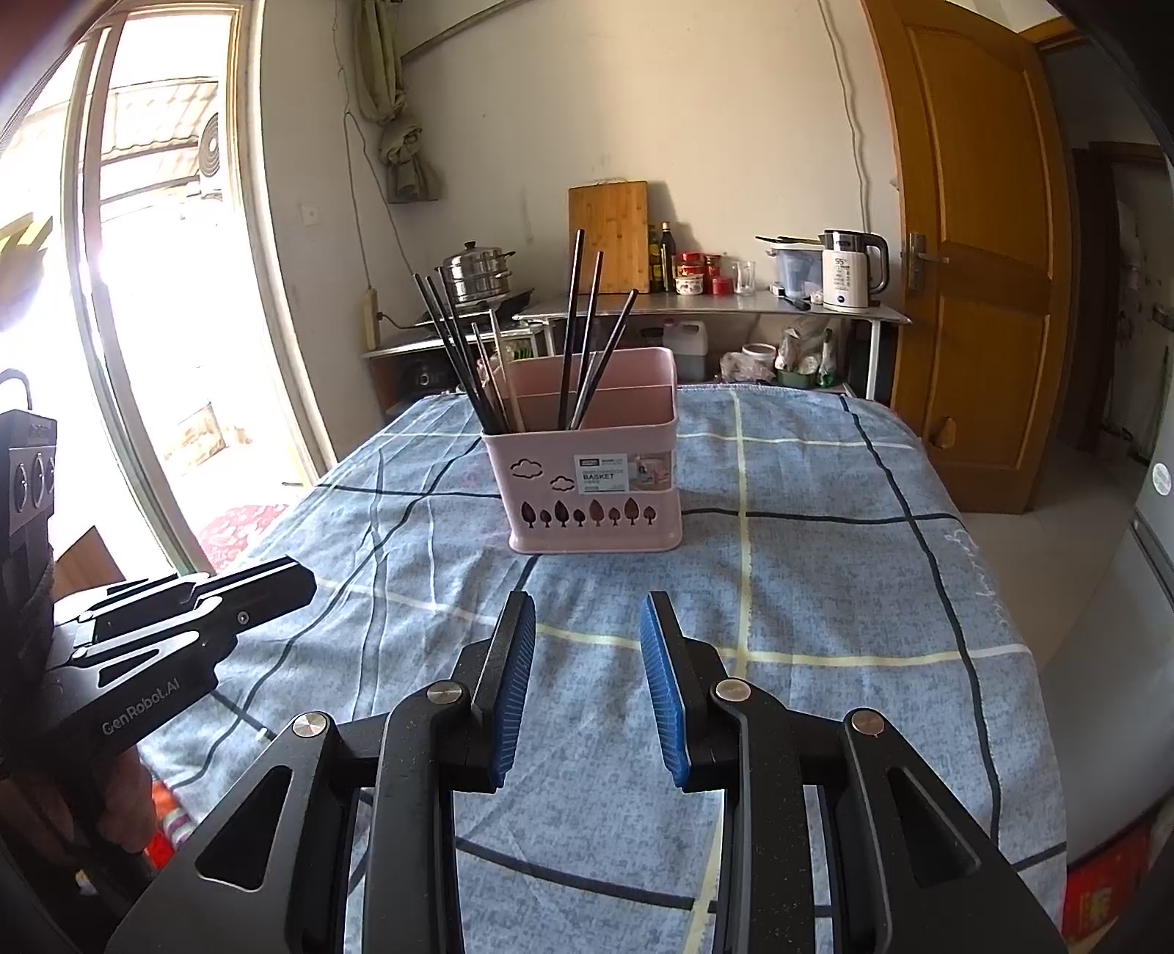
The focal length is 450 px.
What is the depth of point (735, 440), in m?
0.501
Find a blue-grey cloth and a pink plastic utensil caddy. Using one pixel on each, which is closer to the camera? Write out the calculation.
Blue-grey cloth: pixel (829, 564), depth: about 30.8 cm
Pink plastic utensil caddy: pixel (596, 488), depth: about 34.4 cm
Depths: 30.8 < 34.4
Answer: blue-grey cloth
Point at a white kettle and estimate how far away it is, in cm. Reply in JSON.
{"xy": [850, 286], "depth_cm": 99.8}
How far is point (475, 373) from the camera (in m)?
0.332
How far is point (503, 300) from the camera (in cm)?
140.6
